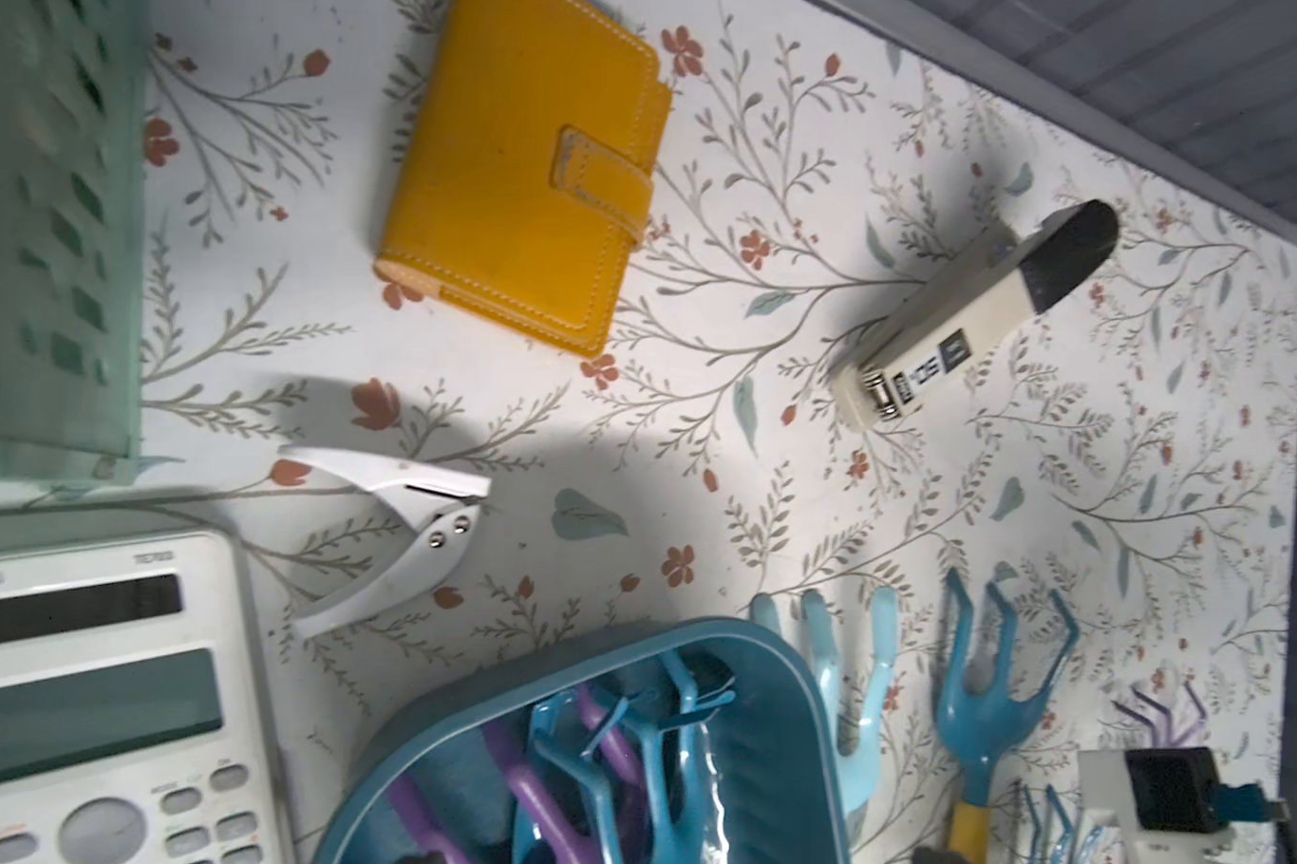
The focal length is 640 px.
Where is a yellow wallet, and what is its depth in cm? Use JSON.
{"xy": [522, 198], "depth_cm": 20.6}
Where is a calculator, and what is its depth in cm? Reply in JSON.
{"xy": [60, 685], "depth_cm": 16.3}
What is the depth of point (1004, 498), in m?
0.357
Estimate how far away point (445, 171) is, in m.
0.196
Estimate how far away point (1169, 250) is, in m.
0.424
